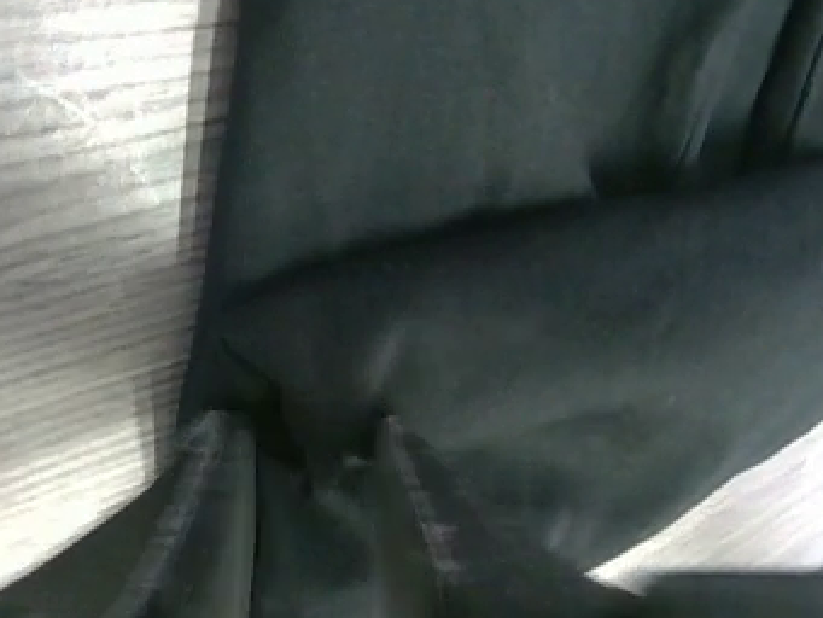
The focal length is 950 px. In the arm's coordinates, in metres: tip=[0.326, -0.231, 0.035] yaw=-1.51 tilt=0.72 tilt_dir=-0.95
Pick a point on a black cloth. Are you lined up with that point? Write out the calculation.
Black cloth: at (587, 201)
Going straight down, the gripper lands at: (268, 398)
Error right in the picture ≈ 0.084 m
Error up in the picture ≈ 0.013 m
Picture right, in the arm's axes = (cos(yaw), sin(yaw)) = (cos(-1.51), sin(-1.51)) = (0.061, -0.998)
Picture up, in the arm's axes = (-sin(yaw), cos(yaw)) = (0.998, 0.061)
Move = error right × picture right + error up × picture up = 0.084 × (0.061, -0.998) + 0.013 × (0.998, 0.061) = (0.018, -0.083) m
New position = tip + move = (0.326, -0.231) + (0.018, -0.083) = (0.344, -0.314) m
Length of the move = √(0.018² + (-0.083)²) = 0.085 m
Lined up (within 0.02 m)? 0.085 ≥ 0.02, so no
